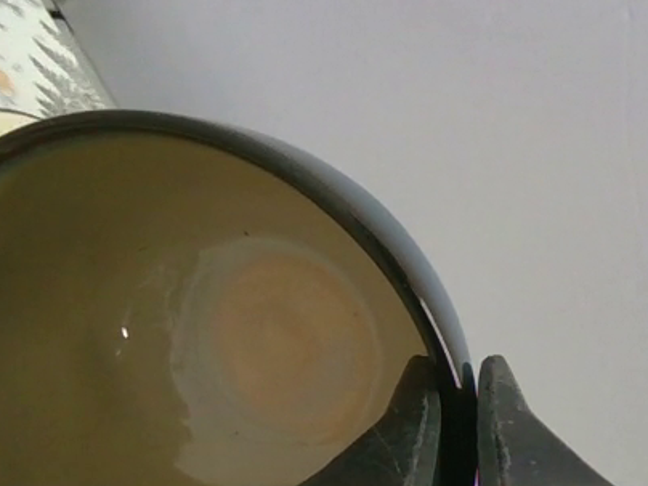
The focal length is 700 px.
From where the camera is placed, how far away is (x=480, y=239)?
495 millimetres

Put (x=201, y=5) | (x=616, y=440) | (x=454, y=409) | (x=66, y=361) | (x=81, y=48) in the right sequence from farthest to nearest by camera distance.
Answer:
1. (x=81, y=48)
2. (x=201, y=5)
3. (x=616, y=440)
4. (x=66, y=361)
5. (x=454, y=409)

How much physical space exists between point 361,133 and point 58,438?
37.0 centimetres

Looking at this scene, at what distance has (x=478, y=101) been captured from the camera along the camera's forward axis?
1.542 ft

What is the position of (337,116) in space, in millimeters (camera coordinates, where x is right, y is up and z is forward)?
(12, 92, 519)

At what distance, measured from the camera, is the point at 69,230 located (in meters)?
0.169

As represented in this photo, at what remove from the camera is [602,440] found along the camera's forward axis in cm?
49.3

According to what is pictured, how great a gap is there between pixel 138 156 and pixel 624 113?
0.363 m

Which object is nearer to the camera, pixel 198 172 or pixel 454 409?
pixel 454 409

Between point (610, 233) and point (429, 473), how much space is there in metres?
0.413

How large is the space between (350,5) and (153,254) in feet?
1.193

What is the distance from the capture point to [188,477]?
0.182m

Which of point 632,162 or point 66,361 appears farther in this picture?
point 632,162

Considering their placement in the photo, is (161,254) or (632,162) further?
(632,162)

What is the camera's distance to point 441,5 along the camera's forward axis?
46.5 centimetres

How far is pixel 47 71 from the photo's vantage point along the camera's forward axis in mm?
508

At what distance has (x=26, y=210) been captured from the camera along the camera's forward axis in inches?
6.46

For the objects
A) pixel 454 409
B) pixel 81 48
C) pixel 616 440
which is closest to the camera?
pixel 454 409

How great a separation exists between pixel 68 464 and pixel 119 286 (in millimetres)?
45

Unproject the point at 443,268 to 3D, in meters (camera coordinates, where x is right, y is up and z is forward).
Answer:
(0.090, -0.019, 0.512)

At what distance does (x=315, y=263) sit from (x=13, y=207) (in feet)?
0.210

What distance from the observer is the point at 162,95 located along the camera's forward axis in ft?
1.892

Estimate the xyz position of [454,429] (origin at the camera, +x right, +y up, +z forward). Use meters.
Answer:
(0.019, -0.027, 0.097)
